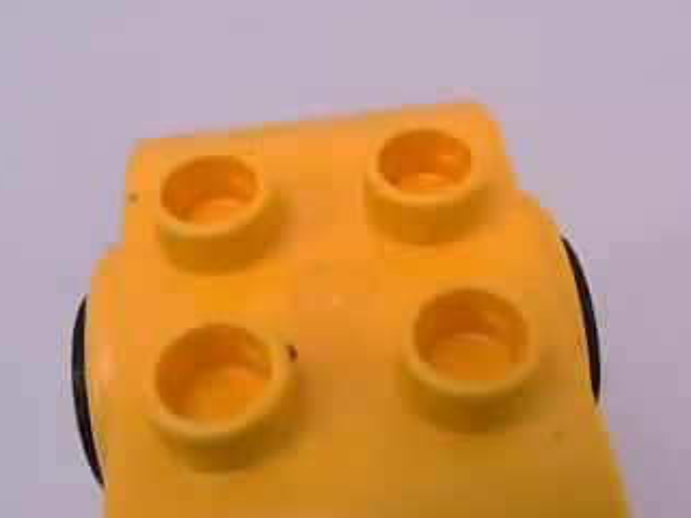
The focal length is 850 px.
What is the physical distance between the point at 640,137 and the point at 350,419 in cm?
17.7

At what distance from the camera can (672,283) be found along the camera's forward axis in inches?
7.57

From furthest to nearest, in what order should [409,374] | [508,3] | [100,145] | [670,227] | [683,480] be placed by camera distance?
[508,3], [100,145], [670,227], [683,480], [409,374]

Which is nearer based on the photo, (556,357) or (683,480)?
(556,357)

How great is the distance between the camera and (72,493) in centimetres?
17.6

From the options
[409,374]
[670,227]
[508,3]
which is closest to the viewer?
[409,374]

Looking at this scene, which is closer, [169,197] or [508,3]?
[169,197]

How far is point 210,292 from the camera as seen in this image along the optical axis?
74 millimetres

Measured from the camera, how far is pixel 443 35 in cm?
24.2

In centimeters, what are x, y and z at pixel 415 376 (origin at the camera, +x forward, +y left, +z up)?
(6.1, -0.5, -0.8)

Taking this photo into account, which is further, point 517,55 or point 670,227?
point 517,55

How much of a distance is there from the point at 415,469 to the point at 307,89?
18.5cm

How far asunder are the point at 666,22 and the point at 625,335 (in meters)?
0.105

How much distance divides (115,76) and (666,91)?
0.152 metres

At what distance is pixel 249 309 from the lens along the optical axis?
7.2cm

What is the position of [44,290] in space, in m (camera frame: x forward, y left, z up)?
(0.204, 0.070, -0.007)

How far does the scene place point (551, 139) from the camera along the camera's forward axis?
0.218 meters

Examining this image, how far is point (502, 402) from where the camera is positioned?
60 millimetres

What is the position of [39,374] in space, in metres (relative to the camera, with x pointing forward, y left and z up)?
(0.192, 0.067, -0.026)

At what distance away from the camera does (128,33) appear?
25.1cm

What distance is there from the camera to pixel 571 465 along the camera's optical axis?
59 mm
